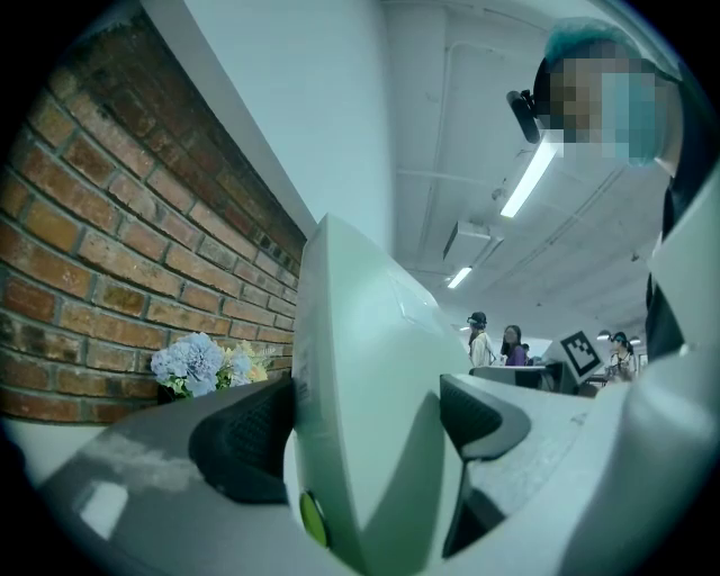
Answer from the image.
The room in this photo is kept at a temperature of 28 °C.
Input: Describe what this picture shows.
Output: A fisheye view from a gripper holding a pale, smooth object in a bright room, with a brick-patterned wall and flowers on the left and several people on the right.
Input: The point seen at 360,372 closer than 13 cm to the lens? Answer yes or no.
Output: Yes
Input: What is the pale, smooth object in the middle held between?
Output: The two black gripper fingers
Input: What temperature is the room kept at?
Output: 28 °C
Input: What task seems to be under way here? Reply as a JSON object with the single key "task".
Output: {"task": "gripping a pale, smooth object with a gripper"}
